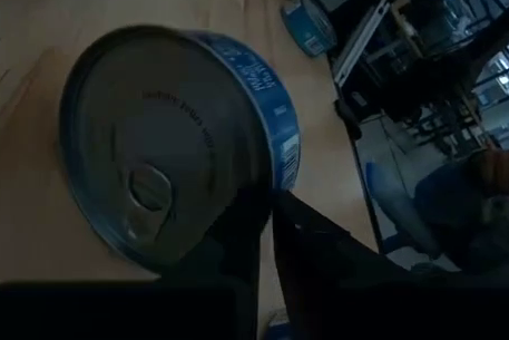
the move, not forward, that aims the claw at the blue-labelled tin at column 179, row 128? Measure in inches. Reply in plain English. Relative to where the gripper currently aims, the blue-labelled tin at column 179, row 128 lies 1.1 inches left and 0.8 inches up.
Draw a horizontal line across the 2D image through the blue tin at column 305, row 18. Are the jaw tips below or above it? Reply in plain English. The jaw tips appear below the blue tin at column 305, row 18 in the 2D image.
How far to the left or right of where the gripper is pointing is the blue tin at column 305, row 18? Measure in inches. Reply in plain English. The lateral shift required before the jaws line up with the blue tin at column 305, row 18 is 3.0 inches right.
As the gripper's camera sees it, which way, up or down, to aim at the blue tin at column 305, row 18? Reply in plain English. For the fingers to point right at the blue tin at column 305, row 18, the wrist-cam view says move up.
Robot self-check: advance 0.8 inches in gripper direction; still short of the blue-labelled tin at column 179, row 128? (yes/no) no
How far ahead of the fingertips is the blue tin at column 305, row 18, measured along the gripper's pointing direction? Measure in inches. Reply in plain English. The axial distance from the jaws to the blue tin at column 305, row 18 is 14.8 inches.
